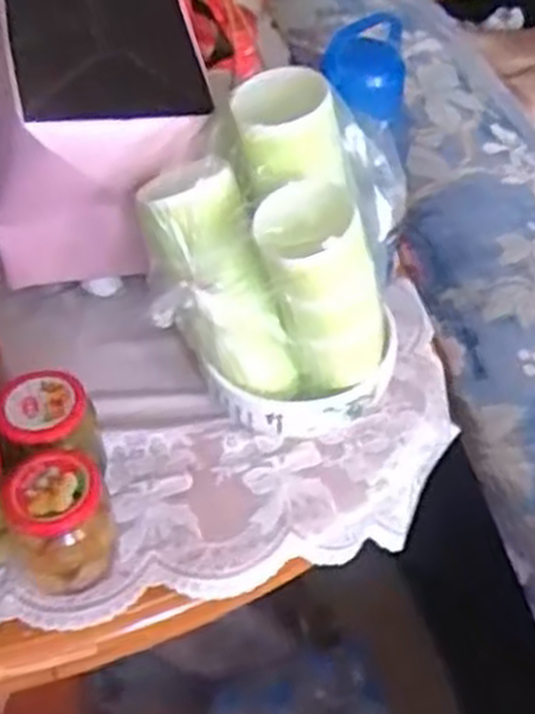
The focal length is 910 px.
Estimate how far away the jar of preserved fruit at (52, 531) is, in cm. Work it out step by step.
Opposite edges: (59, 450), (59, 594)
True size ≈ 11.6 cm
Apparent size = 594 − 450 = 144 px
Depth = focal length × true size ÷ apparent size = 910 × 11.6 ÷ 144 = 73.3 cm
